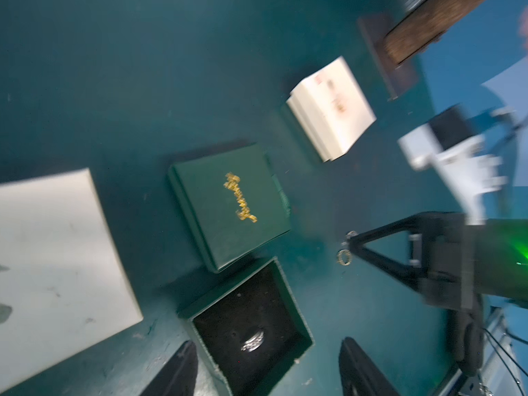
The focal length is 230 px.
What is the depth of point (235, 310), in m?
0.181
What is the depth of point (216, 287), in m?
0.186
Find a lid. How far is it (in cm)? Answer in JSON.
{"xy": [228, 203], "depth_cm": 18.2}
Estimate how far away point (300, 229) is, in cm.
24.6
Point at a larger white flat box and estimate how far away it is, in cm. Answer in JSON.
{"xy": [31, 275], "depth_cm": 10.9}
